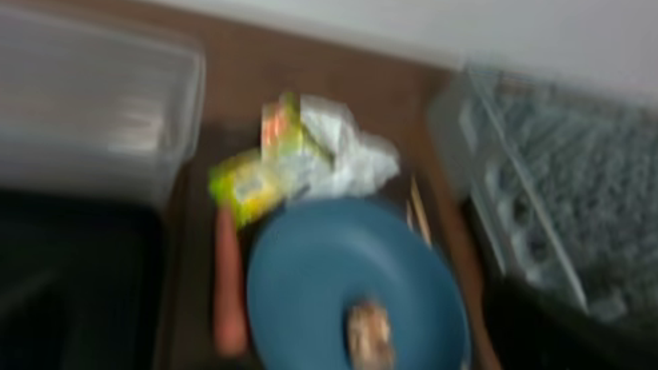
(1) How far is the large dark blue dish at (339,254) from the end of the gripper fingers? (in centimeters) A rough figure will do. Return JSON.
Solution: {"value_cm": 35}
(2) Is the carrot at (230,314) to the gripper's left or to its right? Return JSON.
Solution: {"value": "left"}
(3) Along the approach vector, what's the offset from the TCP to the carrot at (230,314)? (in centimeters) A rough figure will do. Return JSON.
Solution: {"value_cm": 17}
